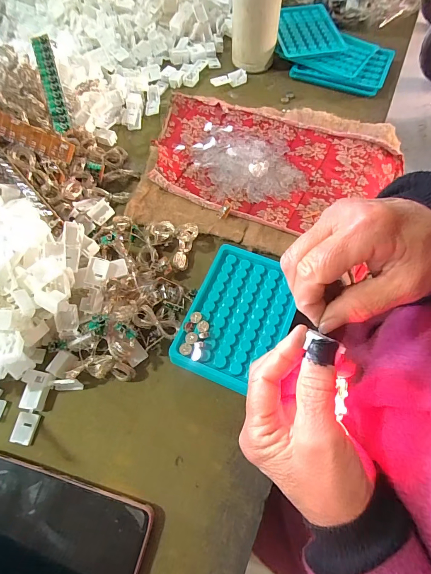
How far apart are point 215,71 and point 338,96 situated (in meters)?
0.195

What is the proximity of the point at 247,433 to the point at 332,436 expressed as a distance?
5.9 cm

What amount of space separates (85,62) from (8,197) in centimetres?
27.4

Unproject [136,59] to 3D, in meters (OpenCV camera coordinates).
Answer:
(-0.127, -0.363, 0.515)

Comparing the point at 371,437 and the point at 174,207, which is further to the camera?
the point at 174,207

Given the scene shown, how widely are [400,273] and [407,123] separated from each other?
155.7cm

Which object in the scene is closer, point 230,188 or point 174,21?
point 230,188

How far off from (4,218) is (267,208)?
0.272 metres

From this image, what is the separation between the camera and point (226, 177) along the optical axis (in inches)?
16.08

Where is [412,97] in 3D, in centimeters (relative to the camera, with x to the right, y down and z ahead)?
(88.4, -85.0, 144.2)

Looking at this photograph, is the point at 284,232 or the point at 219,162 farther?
the point at 219,162

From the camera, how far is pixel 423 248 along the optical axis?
0.638ft

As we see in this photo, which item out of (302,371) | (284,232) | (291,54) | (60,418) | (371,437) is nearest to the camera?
(302,371)

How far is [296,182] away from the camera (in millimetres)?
402

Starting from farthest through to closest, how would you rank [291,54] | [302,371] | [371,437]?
[291,54]
[371,437]
[302,371]

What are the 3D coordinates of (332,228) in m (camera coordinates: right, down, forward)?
(0.077, -0.039, 0.213)

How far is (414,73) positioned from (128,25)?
1.518 m

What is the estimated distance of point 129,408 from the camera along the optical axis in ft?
1.003

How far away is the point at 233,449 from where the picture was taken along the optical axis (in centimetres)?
28.8

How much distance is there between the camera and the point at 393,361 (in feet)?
0.867

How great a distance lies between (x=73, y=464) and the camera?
0.289 m

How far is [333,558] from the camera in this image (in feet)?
0.612

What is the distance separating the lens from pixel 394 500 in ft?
0.687
